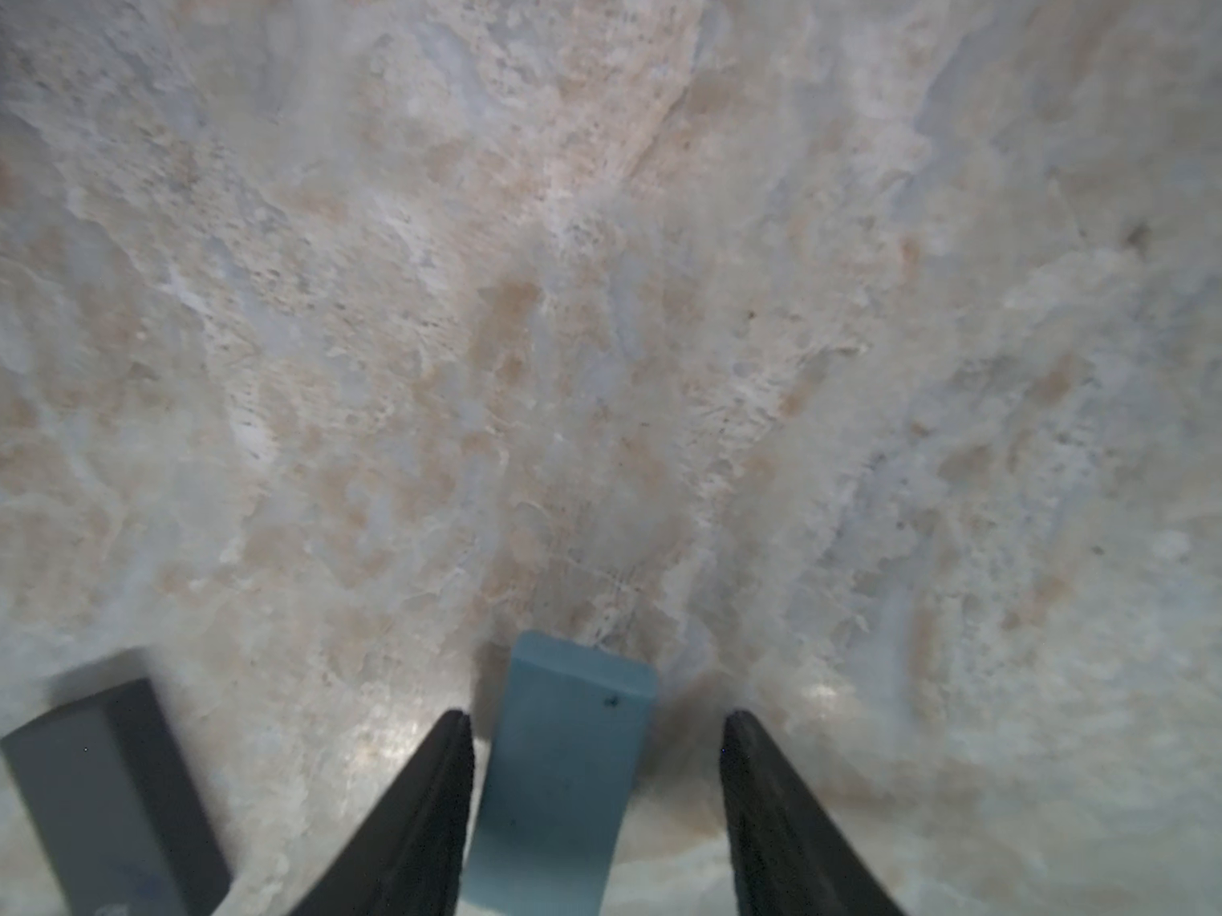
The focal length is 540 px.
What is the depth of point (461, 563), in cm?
9.8
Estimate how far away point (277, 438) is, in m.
0.10
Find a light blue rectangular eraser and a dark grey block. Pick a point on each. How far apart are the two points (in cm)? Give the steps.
Light blue rectangular eraser: pixel (580, 697), depth: about 8.8 cm
Dark grey block: pixel (93, 760), depth: about 9.9 cm
Gap across the image: about 9.1 cm
Depth gap = 9.9 - 8.8 = 1.1 cm
Distance = sqrt(gap across the image^2 + depth gap^2) = sqrt(9.1^2 + 1.1^2) = 9.2 cm
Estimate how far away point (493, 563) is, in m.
0.10
